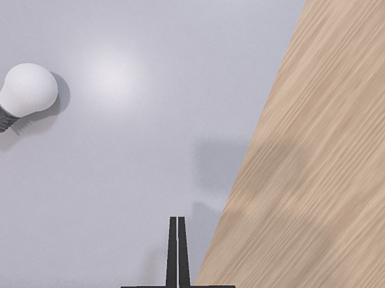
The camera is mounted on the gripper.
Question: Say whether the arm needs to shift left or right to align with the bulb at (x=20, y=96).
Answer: From what I can see, left.

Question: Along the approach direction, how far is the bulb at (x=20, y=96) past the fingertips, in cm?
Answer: 3.0 cm in the pointing direction.

